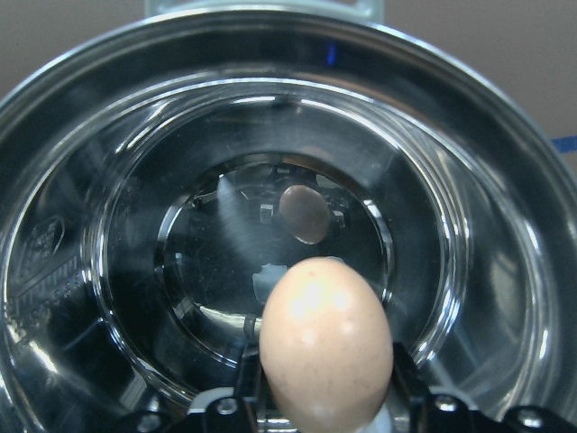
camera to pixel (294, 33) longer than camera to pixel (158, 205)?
no
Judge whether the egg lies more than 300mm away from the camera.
no
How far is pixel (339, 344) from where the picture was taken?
I'd say 124mm.
